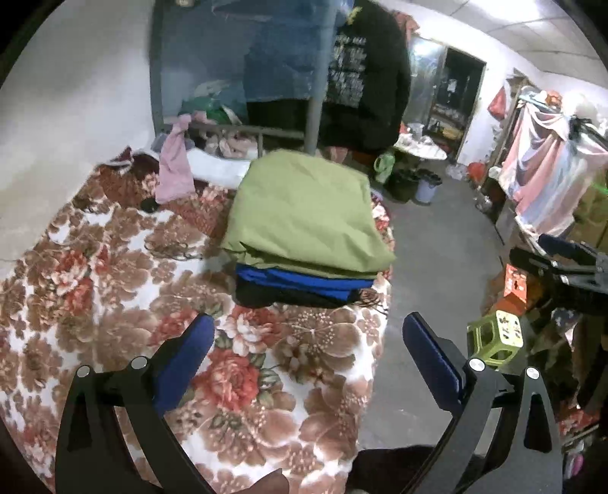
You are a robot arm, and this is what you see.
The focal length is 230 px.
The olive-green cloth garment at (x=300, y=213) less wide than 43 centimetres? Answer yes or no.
yes
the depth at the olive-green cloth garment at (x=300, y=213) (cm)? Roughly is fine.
43 centimetres, roughly.
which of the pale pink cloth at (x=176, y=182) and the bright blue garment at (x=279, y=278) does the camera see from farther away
I'd go with the pale pink cloth.
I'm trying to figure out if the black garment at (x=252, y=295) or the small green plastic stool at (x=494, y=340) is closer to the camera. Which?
The black garment is the nearer one.
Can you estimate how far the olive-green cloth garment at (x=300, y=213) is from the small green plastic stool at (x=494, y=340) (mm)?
Estimated: 1165 millimetres.
